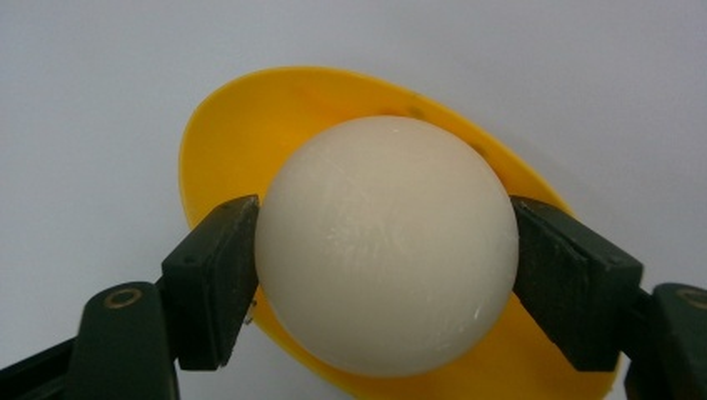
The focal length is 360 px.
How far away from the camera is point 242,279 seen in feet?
0.27

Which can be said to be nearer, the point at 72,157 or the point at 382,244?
the point at 382,244

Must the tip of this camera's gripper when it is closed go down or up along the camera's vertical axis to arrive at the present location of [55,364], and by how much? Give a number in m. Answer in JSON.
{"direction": "down", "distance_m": 0.020}

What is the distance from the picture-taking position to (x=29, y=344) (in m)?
0.16

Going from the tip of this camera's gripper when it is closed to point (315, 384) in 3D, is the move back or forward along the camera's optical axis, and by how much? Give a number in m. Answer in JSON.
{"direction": "forward", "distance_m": 0.028}

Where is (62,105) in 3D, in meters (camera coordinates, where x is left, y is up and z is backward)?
(0.152, 0.049, -0.188)

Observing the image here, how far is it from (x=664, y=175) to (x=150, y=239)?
0.708ft

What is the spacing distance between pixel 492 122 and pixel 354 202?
0.10 metres

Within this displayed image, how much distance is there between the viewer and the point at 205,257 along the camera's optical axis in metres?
0.07

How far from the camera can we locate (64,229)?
0.562 ft

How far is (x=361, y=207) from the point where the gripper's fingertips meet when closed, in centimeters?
3.3

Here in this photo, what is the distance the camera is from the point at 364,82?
0.357 feet

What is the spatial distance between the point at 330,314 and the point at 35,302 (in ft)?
0.54

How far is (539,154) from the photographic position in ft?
0.48

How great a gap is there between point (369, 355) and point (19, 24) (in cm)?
26.8

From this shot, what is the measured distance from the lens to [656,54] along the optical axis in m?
0.15

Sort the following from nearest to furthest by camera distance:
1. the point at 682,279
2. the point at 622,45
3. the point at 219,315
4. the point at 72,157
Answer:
the point at 219,315, the point at 682,279, the point at 622,45, the point at 72,157

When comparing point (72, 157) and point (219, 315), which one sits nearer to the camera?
point (219, 315)

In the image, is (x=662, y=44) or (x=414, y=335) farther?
(x=662, y=44)

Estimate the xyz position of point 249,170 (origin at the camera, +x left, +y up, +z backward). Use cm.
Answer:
(3.5, 1.0, -12.1)

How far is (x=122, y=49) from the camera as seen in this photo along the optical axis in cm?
19.1

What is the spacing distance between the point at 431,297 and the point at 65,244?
0.582ft

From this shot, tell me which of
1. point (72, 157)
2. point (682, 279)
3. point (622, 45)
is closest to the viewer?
point (682, 279)

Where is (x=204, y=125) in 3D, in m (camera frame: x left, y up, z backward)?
(0.046, 0.023, -0.112)

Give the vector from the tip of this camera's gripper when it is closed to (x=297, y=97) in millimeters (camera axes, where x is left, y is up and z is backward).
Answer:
(27, 39, -4)

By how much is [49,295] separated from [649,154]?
0.26 metres

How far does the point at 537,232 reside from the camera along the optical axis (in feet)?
0.26
